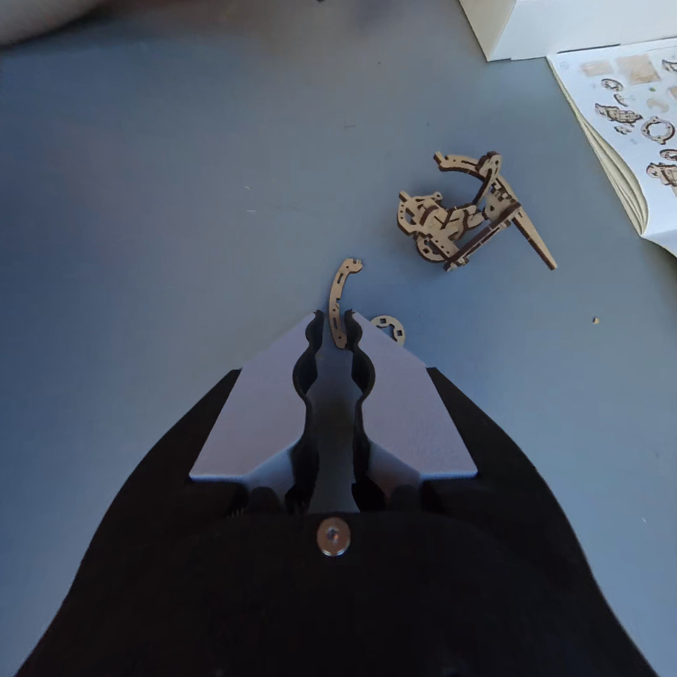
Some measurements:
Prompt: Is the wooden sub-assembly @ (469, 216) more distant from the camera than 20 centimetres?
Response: No.

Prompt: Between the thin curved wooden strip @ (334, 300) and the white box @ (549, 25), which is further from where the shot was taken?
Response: The white box.

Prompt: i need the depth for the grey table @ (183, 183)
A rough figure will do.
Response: 17 centimetres.

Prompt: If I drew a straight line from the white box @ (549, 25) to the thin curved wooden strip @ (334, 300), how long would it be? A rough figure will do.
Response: 24 centimetres.

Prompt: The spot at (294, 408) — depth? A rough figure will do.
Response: 8 centimetres.

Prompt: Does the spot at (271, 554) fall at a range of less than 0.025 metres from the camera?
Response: No.

